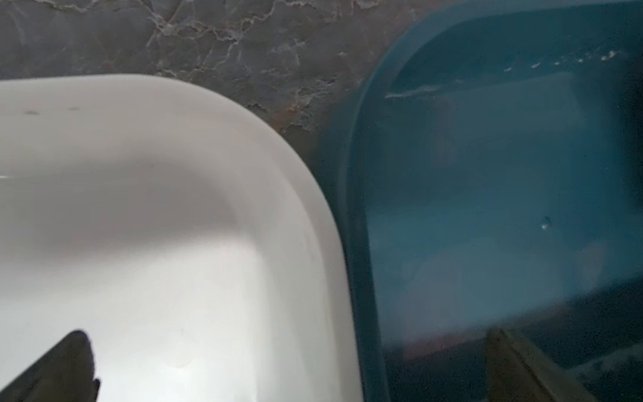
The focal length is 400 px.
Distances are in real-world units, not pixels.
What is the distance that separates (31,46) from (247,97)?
0.078 meters

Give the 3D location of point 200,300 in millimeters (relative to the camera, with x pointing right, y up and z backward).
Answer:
(-45, -33, -150)

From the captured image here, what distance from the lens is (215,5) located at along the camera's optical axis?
0.471 feet

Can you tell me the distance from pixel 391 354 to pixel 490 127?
10.2cm

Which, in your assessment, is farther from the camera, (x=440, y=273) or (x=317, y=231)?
(x=440, y=273)

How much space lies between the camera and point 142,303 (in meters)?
0.143

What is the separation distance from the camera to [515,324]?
19.7 centimetres

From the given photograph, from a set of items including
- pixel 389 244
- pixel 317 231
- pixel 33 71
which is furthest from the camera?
pixel 389 244

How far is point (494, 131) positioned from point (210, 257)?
0.442ft

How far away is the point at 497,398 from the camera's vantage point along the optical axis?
10.0cm

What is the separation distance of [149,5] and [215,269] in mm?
97

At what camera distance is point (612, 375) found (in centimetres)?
21.1

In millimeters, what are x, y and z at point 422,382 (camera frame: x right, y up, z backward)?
(40, -68, -182)

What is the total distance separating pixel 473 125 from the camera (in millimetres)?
182

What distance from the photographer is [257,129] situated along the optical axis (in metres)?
0.090

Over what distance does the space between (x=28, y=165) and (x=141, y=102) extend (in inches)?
2.80

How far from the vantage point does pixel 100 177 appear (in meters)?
0.133

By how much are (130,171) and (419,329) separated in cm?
13.1

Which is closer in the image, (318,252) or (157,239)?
(318,252)

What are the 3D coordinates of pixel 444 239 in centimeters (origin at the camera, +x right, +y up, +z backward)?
(5.2, -1.4, -18.2)

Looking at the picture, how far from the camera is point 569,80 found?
197 millimetres

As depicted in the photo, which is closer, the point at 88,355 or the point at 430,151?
the point at 88,355

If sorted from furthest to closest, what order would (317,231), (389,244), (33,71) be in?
1. (389,244)
2. (33,71)
3. (317,231)
